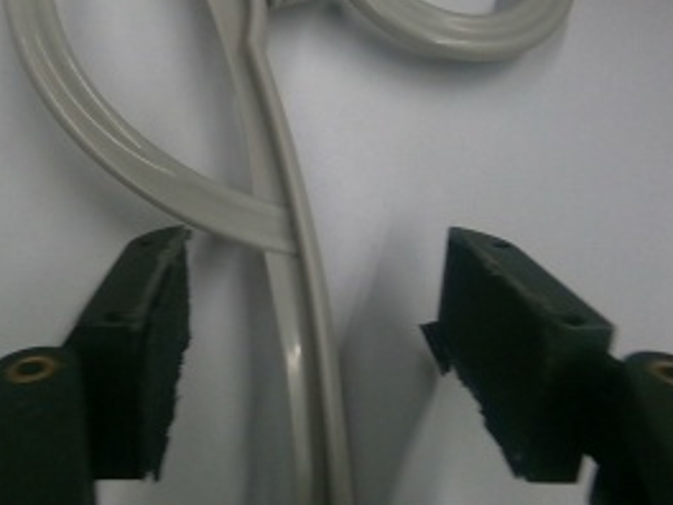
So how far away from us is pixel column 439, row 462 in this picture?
110 millimeters.
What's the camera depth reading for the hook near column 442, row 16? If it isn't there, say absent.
136 millimeters.
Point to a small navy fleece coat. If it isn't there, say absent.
absent
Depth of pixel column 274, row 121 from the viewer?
100 millimeters.
